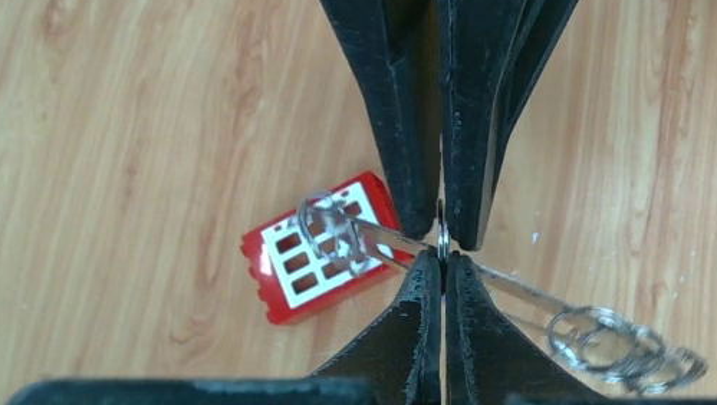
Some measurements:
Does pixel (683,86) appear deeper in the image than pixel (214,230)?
no
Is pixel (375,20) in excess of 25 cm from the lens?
no
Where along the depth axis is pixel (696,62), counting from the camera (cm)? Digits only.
38.0
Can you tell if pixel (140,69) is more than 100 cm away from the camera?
no
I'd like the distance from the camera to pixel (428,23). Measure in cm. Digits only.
12.9
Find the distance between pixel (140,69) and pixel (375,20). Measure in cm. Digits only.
44.3
